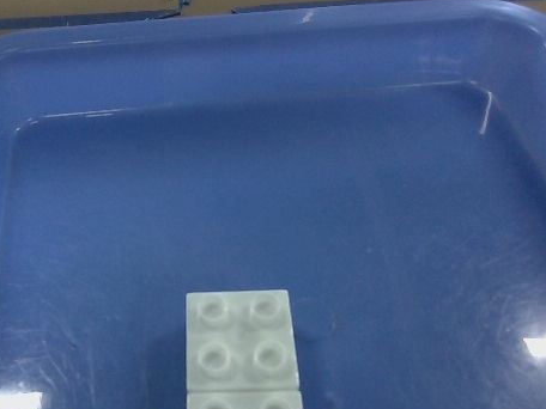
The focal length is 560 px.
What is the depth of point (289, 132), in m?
0.245
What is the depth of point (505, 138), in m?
0.240
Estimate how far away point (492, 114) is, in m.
0.249
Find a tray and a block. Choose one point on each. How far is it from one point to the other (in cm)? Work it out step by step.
Tray: pixel (376, 162), depth ≈ 23.4 cm
Block: pixel (241, 345), depth ≈ 16.4 cm
Offset across the image ≈ 9.0 cm
Depth offset = 23.4 - 16.4 = 7.0 cm
Straight-line distance = √(offset across the image² + depth offset²) = √(9.0² + 7.0²) = 11.4 cm
